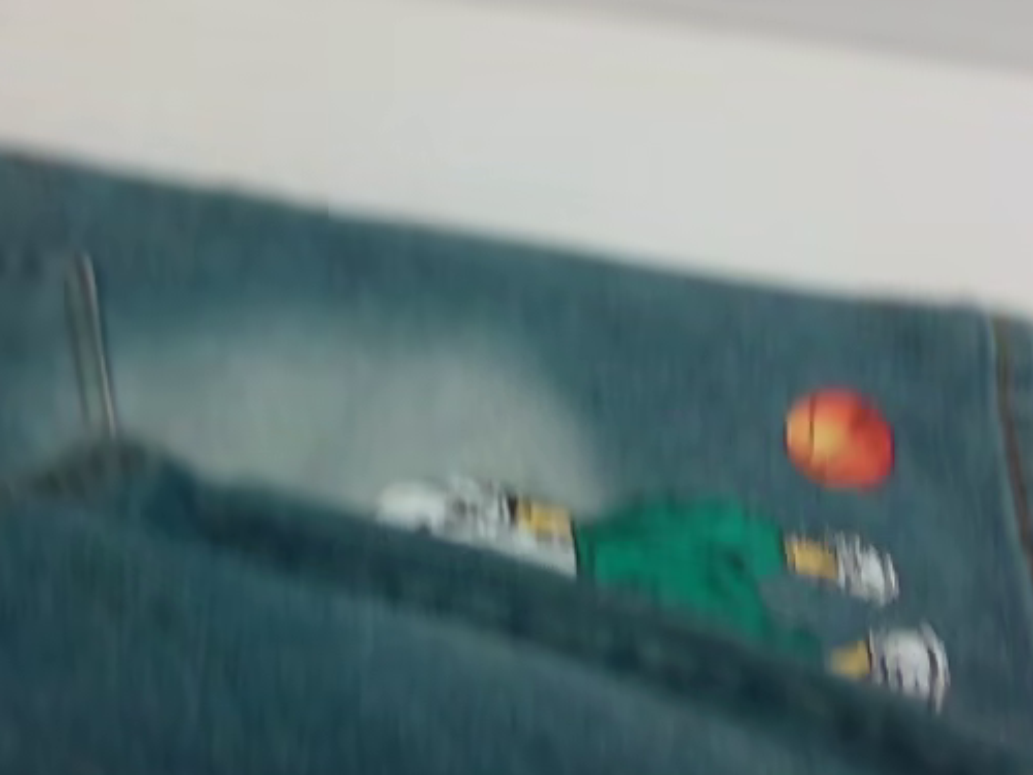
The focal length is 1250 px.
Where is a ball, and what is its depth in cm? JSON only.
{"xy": [839, 437], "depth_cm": 32.6}
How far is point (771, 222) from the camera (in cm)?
37.3
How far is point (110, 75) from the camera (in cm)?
41.1
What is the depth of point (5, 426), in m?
0.322
